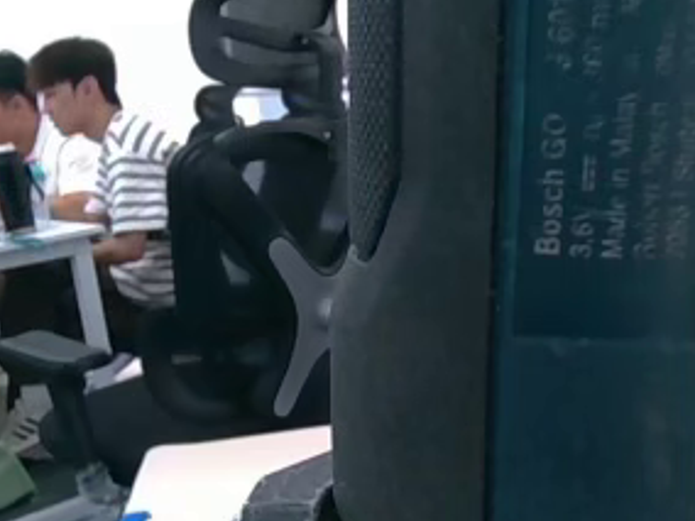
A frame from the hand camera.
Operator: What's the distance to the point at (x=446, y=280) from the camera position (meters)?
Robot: Approx. 0.063 m.
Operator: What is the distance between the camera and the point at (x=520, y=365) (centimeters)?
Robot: Approx. 6.2 cm.
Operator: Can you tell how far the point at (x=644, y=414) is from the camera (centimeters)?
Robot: Approx. 6.0 cm.
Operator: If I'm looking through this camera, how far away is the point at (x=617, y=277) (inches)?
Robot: Approx. 2.3 in.
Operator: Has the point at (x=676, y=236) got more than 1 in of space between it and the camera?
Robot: Yes.
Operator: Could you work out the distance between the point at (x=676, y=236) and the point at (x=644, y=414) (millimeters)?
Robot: Approx. 12 mm.
